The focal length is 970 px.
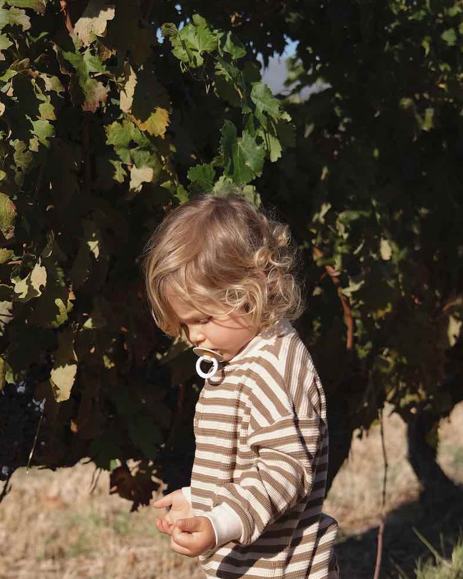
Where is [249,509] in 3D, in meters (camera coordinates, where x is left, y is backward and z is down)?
(-0.04, -2.08, 0.47)

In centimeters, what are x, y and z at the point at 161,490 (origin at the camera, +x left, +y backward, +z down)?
(29, -403, 84)

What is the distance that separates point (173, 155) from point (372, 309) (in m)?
1.41

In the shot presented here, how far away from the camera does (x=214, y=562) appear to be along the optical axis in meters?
2.32

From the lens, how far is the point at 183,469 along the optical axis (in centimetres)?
365

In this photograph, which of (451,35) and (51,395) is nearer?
(51,395)

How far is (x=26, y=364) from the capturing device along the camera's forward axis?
8.55ft

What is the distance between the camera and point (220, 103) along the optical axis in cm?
301

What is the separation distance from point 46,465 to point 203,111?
125 cm

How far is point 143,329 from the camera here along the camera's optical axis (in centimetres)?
298

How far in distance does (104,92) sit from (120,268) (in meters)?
0.57

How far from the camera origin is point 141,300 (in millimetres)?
2906

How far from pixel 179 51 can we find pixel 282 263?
2.52 ft

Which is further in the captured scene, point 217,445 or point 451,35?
point 451,35

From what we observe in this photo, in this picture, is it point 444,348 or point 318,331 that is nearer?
point 318,331

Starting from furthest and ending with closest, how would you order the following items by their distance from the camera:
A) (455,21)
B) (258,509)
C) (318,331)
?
(455,21), (318,331), (258,509)

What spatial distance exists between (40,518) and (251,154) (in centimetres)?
449

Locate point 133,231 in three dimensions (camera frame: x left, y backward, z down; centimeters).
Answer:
(30, -296, -17)

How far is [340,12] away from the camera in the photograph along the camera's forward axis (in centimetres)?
391

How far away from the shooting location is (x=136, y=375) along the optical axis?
3.19 m

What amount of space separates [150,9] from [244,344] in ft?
3.84

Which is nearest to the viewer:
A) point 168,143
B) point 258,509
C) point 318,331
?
point 258,509

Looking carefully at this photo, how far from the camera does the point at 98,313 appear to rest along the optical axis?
8.74 feet
